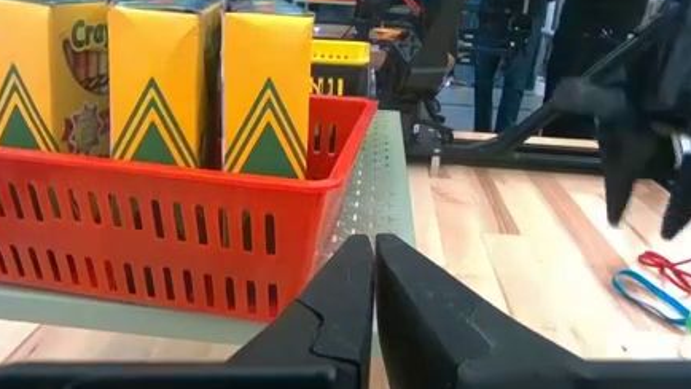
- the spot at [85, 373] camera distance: 3.5 centimetres.
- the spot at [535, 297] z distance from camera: 45.6 centimetres.
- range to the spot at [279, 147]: 16.0 centimetres.
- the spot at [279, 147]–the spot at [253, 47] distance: 3.1 centimetres.
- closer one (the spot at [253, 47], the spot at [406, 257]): The spot at [406, 257].
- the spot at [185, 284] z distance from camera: 17.2 centimetres.
